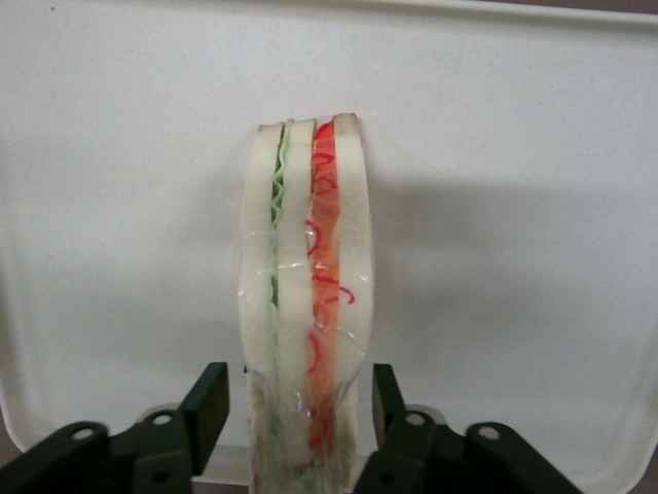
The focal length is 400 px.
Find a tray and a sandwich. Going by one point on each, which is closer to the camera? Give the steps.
Tray: at (513, 154), depth ≈ 18.9 cm
Sandwich: at (306, 298), depth ≈ 13.9 cm
Comparison: 13.9 < 18.9
Closer: sandwich
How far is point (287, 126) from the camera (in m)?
0.184
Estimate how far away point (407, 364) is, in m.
0.227
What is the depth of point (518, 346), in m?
0.222
